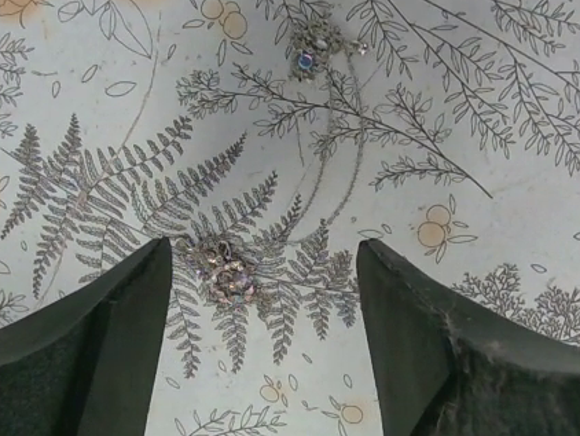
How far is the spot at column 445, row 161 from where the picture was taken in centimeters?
The spot at column 445, row 161 is at a depth of 19.5 cm.
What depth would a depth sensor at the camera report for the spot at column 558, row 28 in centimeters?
The distance between the camera and the spot at column 558, row 28 comes out to 18.2 cm.
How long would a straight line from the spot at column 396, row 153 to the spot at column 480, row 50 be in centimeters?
The Euclidean distance from the spot at column 396, row 153 to the spot at column 480, row 50 measures 4.6 cm.
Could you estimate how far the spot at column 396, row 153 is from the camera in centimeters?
From the viewpoint of this photo, the spot at column 396, row 153 is 19.6 cm away.
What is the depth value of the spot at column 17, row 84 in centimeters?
The estimated depth of the spot at column 17, row 84 from the camera is 20.1 cm.
